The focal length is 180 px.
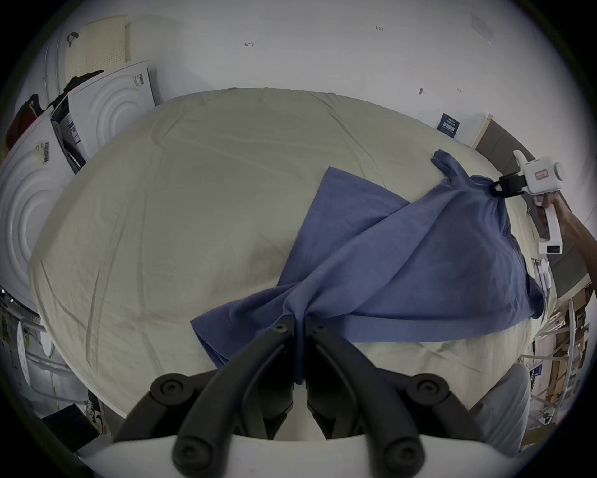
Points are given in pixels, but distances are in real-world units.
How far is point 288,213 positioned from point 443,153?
1.488ft

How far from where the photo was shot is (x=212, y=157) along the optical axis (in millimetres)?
247

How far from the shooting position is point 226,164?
0.780ft

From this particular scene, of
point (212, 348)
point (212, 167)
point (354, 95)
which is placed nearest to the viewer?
point (212, 348)

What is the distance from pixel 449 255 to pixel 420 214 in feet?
0.246

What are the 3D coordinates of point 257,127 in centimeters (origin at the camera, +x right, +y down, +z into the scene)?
(-8.6, -23.7, 31.9)

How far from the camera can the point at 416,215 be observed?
20.9 centimetres

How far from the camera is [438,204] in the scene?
23.1 cm

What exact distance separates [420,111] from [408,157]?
87.6 cm

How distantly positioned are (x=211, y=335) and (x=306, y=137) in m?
0.339

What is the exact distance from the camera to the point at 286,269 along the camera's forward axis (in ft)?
0.528

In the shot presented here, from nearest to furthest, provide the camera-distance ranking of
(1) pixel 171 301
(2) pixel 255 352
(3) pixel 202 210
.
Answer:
(2) pixel 255 352, (1) pixel 171 301, (3) pixel 202 210

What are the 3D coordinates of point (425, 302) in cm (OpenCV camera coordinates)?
(14.3, 7.0, 15.7)

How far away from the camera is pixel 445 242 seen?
202 millimetres

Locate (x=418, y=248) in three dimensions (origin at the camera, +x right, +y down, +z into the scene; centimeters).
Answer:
(15.3, 1.1, 19.2)

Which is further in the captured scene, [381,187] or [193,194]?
[381,187]

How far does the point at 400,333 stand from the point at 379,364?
36 mm

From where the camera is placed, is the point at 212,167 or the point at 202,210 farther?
the point at 212,167

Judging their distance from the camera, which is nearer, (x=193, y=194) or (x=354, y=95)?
(x=193, y=194)

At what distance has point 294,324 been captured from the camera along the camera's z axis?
95 mm

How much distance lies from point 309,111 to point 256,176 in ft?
1.102

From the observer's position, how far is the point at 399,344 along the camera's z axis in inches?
5.39

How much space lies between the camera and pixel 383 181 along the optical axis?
25.3 cm
